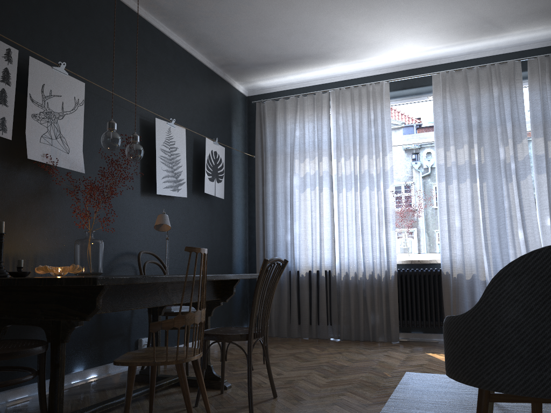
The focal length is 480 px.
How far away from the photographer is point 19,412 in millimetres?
2569

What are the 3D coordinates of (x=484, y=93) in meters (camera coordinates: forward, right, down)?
(4.81, 2.11, -1.21)

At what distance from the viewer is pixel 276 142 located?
567cm

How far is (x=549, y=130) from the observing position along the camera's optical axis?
4506 mm

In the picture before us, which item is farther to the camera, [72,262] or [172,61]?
[172,61]

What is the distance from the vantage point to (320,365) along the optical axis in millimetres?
3722

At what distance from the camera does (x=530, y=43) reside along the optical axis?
483 cm

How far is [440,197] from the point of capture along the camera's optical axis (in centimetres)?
485

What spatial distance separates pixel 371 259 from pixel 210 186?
185cm

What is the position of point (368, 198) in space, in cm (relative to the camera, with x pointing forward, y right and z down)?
(515, 100, -17)

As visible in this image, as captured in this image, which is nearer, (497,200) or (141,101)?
(141,101)

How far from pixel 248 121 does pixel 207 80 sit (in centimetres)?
98

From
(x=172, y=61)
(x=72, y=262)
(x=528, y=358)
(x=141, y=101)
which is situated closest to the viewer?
(x=528, y=358)

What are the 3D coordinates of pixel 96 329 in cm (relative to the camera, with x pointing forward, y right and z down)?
(343, -129, 83)

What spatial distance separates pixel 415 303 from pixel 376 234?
80cm

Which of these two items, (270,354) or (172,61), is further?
(172,61)

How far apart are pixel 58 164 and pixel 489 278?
3.86m

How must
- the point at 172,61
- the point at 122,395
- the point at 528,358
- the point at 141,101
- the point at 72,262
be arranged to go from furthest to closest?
1. the point at 172,61
2. the point at 141,101
3. the point at 72,262
4. the point at 122,395
5. the point at 528,358

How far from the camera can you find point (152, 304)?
2435 mm

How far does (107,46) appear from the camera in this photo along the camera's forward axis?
12.2 feet

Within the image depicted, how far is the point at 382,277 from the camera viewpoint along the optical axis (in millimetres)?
4941

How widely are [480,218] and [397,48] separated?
75.3 inches

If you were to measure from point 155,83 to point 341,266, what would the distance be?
2.64m
